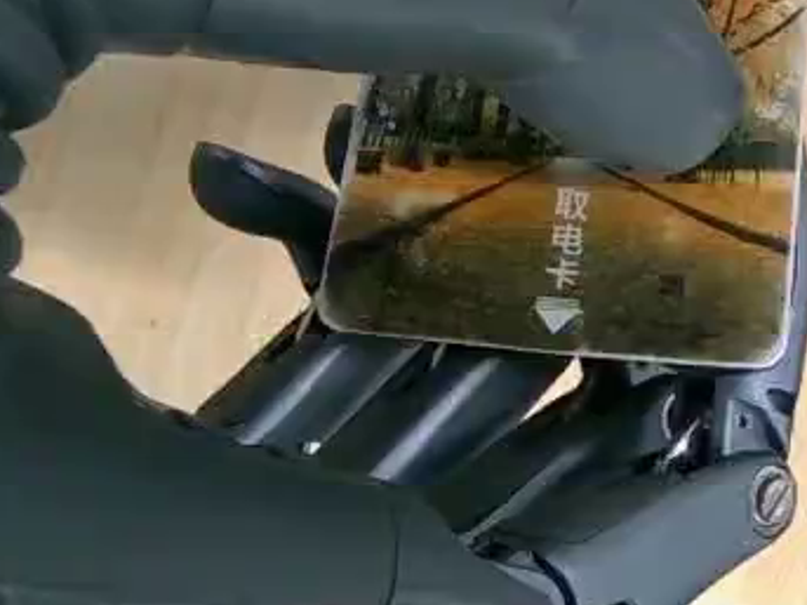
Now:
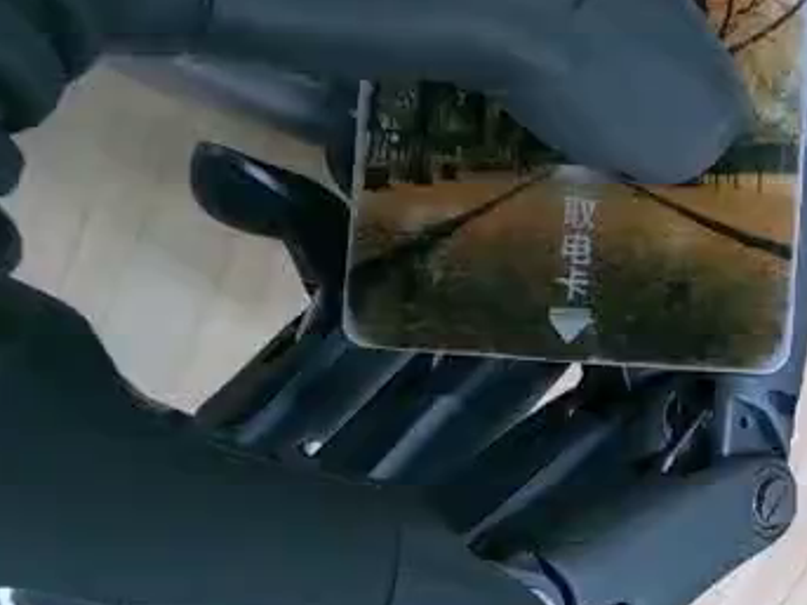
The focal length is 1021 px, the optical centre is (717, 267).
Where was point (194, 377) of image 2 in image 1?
[141, 249]
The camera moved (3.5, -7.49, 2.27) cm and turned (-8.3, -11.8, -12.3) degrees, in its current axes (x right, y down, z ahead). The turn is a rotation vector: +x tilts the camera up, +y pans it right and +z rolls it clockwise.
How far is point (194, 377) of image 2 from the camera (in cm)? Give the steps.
Match in image 1: (141, 249)
Lens distortion: small
Without the rotation = (141, 249) rotated by (8.3, 11.8, 12.3) degrees = (414, 15)
Disparity in y = 15 − 377 = -362 px
Pixels from centre = 15 − 267 = -252 px
Depth = (focal length × move down − pixels from centre × move ahead) ÷ disparity = (1021 × (-7.49) − (-252) × 2.27) ÷ (-362) = (-7647.29 − (-572.04)) ÷ (-362) = -7075.25 ÷ (-362) = 19.5 cm
